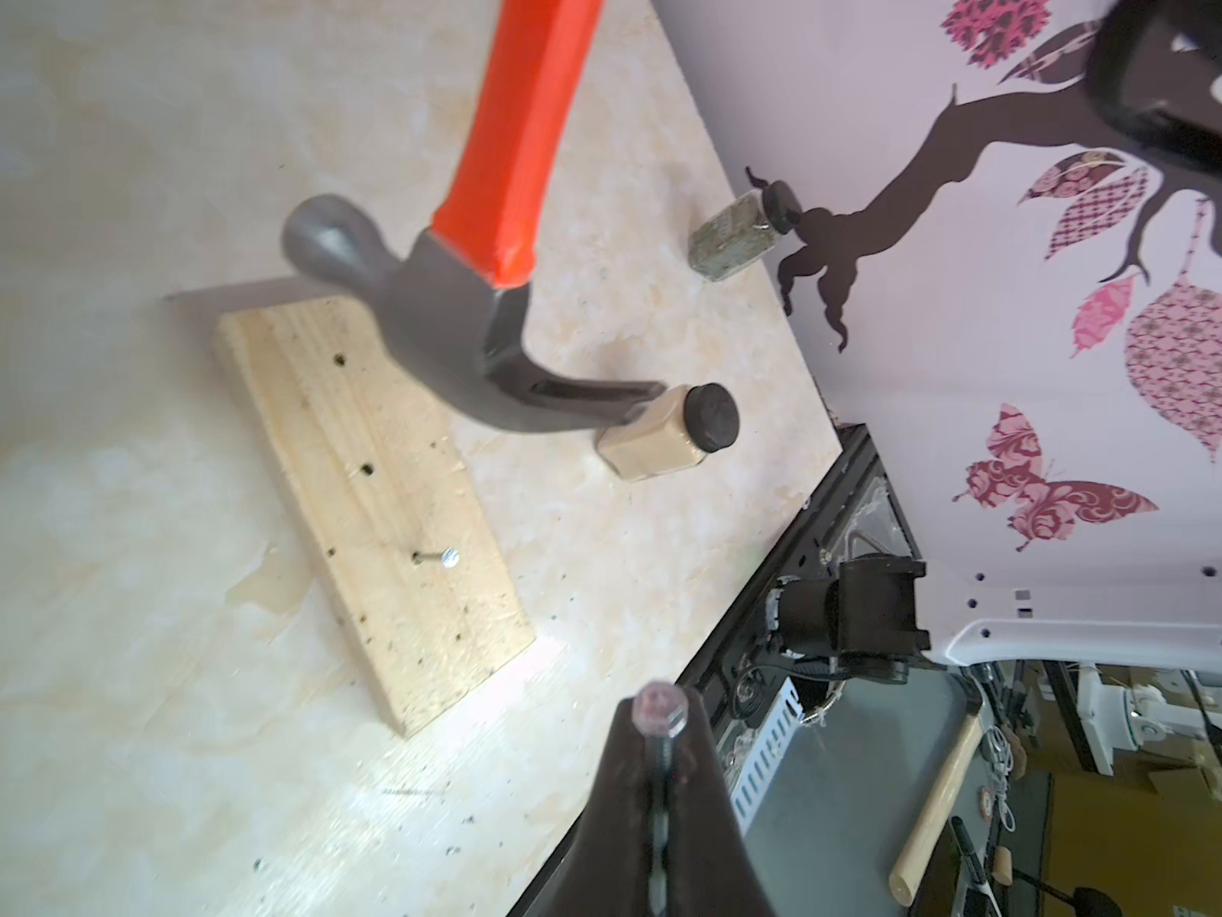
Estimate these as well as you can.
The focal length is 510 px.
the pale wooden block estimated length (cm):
19.9
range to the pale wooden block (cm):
25.3
